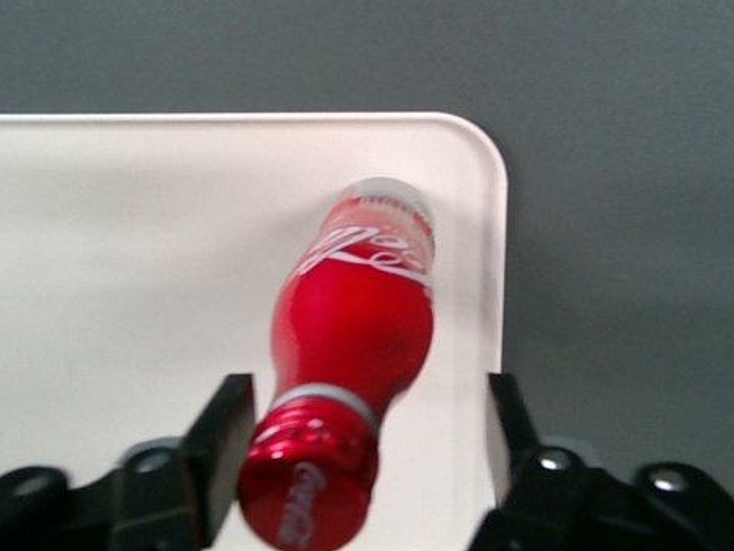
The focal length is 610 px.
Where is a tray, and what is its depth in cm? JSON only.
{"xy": [82, 271], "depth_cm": 31.1}
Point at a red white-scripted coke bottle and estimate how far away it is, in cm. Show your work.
Pixel: (357, 326)
Opposite edges: (271, 350), (401, 394)
Span in pixels = sqrt((401 - 271)^2 + (394 - 350)^2) = 137 px
Actual span ≈ 3.9 cm
Distance from the camera = focal length * actual span / span in pixels = 610 * 3.9 / 137 = 17.4 cm
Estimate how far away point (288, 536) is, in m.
0.121
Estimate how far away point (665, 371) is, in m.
0.314
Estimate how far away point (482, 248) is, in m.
0.300
